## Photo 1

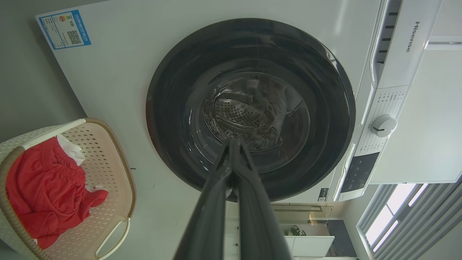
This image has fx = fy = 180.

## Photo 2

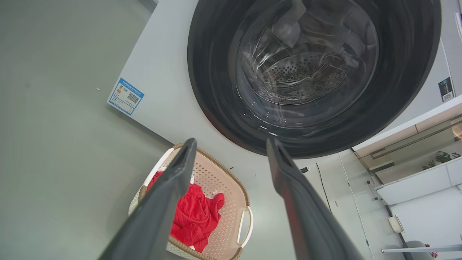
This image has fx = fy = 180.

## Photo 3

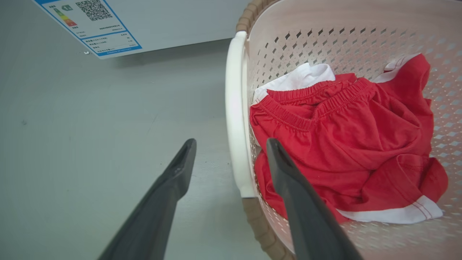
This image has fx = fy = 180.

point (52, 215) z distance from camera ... 24 centimeters
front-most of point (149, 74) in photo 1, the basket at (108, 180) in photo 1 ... point (149, 74) in photo 1
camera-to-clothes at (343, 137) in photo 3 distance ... 19 centimeters
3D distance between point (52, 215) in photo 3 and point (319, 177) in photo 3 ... 37 centimeters
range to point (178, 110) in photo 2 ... 49 centimeters
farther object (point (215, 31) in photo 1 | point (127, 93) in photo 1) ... point (127, 93) in photo 1
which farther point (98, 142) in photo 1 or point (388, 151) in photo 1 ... point (388, 151) in photo 1
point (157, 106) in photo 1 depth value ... 40 centimeters
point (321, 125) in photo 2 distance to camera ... 48 centimeters
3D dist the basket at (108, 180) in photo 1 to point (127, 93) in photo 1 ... 24 centimeters
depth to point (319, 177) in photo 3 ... 20 centimeters
